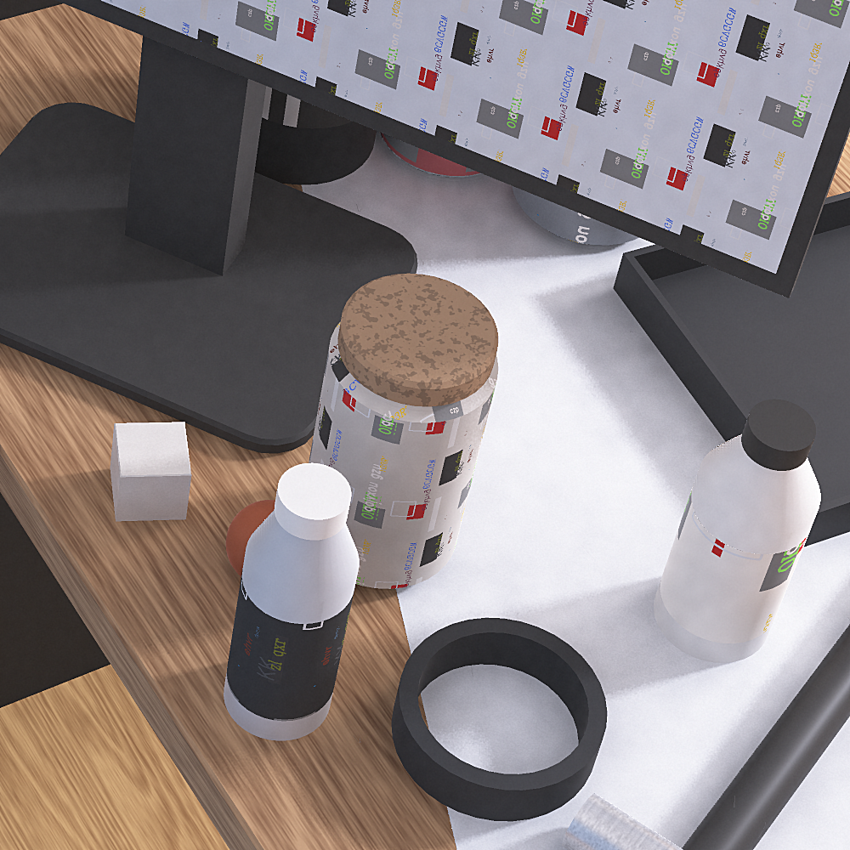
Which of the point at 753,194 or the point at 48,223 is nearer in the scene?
the point at 753,194

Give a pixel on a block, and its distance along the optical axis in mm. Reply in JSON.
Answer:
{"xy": [150, 471], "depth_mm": 1215}

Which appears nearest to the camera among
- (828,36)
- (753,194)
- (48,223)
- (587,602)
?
(828,36)

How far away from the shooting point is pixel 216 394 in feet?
4.207

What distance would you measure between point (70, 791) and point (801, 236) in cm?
115.0

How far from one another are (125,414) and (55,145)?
0.588 feet

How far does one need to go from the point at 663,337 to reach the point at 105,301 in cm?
28.1

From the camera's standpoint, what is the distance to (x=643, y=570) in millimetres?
1262

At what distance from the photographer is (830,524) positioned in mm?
1283

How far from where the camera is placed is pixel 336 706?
118.3 centimetres

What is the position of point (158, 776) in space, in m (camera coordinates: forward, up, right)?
(2.168, -0.286, -0.216)

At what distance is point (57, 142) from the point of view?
138.3 cm

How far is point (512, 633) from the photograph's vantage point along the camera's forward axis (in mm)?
1194

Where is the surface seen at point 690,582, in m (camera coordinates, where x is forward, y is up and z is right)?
(1.203, -0.071, 0.120)

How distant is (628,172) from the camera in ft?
3.842

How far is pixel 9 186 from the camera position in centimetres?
135.6

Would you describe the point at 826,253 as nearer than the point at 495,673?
No

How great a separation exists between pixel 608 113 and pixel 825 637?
27.6 cm
